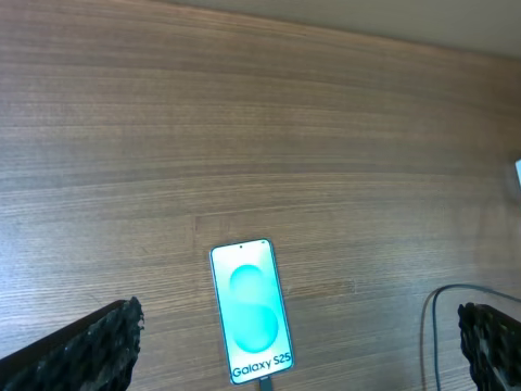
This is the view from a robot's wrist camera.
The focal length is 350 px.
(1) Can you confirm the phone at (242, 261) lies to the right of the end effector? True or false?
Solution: false
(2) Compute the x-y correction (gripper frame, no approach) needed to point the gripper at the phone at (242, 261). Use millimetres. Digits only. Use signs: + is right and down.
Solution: [-72, 166]
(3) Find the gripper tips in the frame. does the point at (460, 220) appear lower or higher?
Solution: higher
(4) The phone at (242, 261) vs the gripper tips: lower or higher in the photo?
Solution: higher
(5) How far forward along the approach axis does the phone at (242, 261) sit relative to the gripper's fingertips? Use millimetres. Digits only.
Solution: 250
